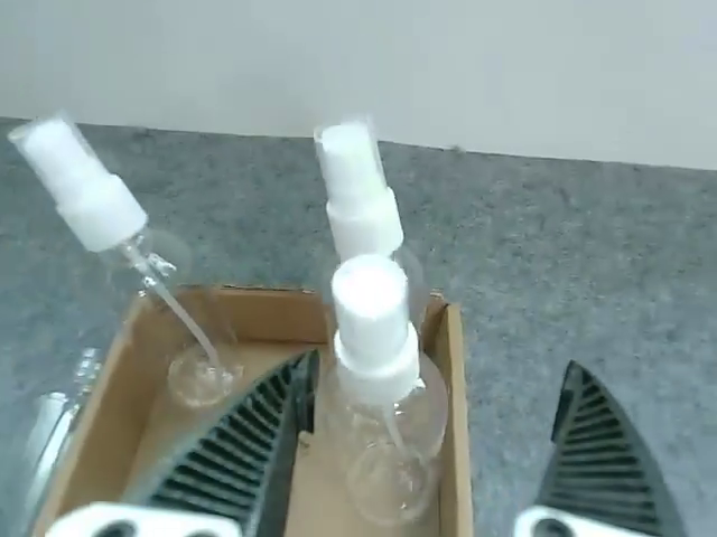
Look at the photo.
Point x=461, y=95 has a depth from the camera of 327 mm.
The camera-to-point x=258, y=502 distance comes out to 78 mm.
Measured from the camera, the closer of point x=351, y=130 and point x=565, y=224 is point x=351, y=130.
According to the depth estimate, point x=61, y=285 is 297 mm from the camera.
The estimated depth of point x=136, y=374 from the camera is 233 mm.
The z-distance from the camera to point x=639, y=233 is 307 mm.
